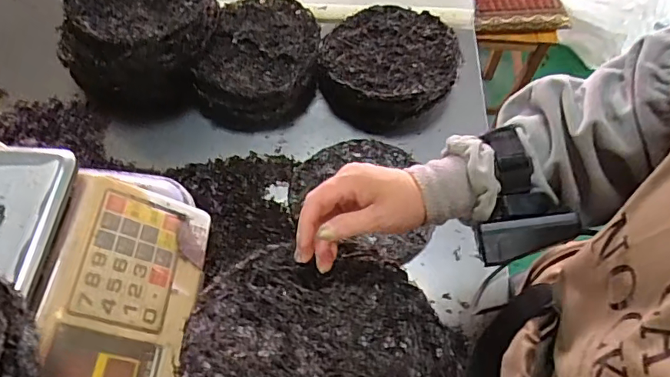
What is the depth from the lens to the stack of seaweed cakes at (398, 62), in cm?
76.7
